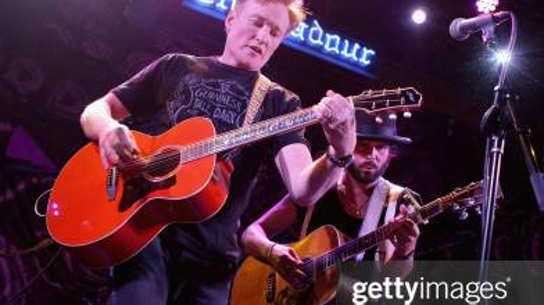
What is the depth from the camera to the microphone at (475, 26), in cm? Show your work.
Edges: (449, 25), (510, 16)
Real size across the view ~ 34.0 cm
Apparent size = sqrt((510 - 449)**2 + (25 - 16)**2) = 62 px
Focal length ~ 590 px
Distance = focal length * real size / apparent size = 590 * 34.0 / 62 = 323.5 cm
